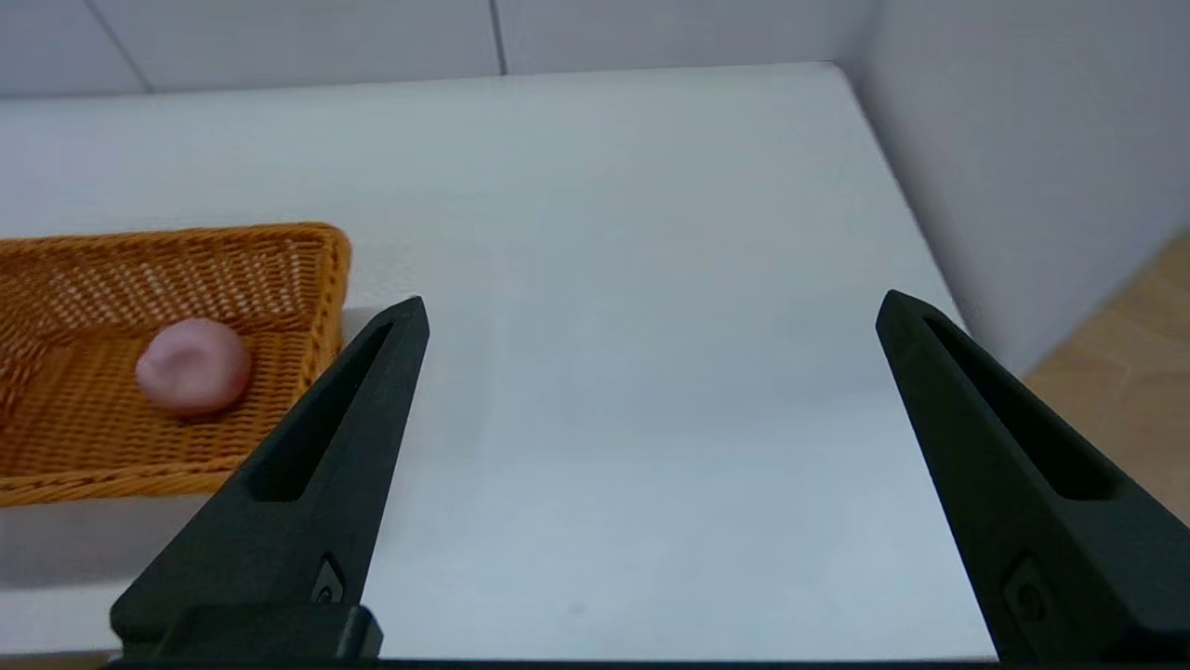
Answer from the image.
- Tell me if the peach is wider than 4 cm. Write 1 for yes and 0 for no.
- 1
